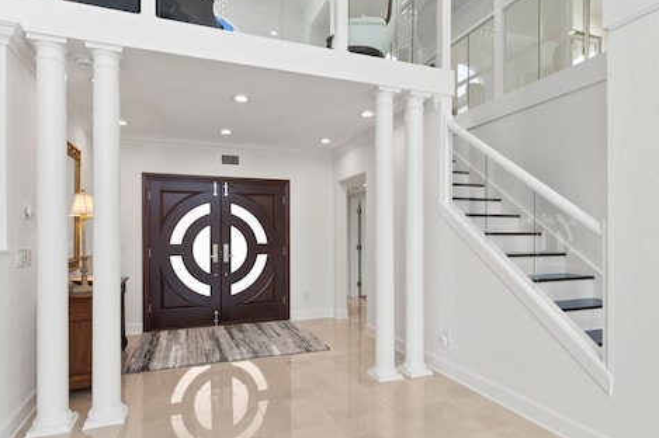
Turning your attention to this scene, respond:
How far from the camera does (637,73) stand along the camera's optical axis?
89.5 inches

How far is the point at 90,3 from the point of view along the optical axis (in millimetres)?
2931

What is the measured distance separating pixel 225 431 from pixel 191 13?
3.25 metres

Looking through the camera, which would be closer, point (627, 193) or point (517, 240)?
point (627, 193)

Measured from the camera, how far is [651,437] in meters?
2.13

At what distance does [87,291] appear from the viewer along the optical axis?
3335 millimetres

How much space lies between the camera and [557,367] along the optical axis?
8.83 feet

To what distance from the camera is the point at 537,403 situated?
9.23 feet

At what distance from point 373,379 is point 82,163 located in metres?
4.24

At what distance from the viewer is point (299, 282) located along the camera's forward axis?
20.7 ft

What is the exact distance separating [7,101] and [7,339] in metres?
1.55

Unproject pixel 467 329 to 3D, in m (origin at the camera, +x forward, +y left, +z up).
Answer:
(3.52, -1.23, -0.99)

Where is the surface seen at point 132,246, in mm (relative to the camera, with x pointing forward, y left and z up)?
(5443, 2733, -388)

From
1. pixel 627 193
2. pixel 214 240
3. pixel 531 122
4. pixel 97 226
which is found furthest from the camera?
pixel 214 240

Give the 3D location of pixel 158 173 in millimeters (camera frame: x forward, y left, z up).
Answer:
(5599, 2430, 637)

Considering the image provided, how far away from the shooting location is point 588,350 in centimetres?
251

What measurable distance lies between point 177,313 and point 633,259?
17.2ft

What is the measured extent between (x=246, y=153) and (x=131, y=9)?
3.08 m

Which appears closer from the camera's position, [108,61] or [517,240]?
[108,61]

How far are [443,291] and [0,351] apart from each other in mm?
3460

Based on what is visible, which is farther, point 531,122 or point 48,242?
point 531,122

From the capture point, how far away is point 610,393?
2.35 m

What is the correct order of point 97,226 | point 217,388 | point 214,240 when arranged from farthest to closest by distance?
point 214,240
point 217,388
point 97,226
